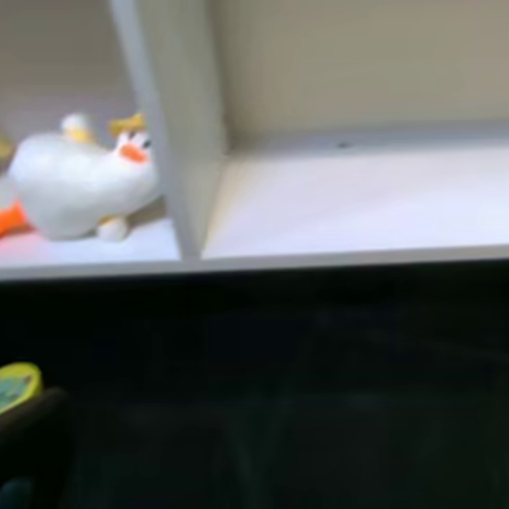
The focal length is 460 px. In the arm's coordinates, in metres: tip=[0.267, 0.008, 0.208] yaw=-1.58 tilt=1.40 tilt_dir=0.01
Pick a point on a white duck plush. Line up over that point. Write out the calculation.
White duck plush: at (86, 184)
Spot straight below the gripper: below the picture
Error right in the picture ≈ -0.156 m
Error up in the picture ≈ 0.221 m
Picture right, in the arm's axes = (cos(yaw), sin(yaw)) = (cos(-1.58), sin(-1.58)) = (-0.009, -1.000)
Picture up, in the arm's axes = (-sin(yaw), cos(yaw)) = (1.000, -0.009)
Move = error right × picture right + error up × picture up = -0.156 × (-0.009, -1.000) + 0.221 × (1.000, -0.009) = (0.222, 0.154) m
Goal = tip + move = (0.267, 0.008) + (0.222, 0.154) = (0.489, 0.162) m
Distance to move = √(0.222² + 0.154²) = 0.270 m
Lined up already (within 0.02 m)? 0.270 ≥ 0.02, so no
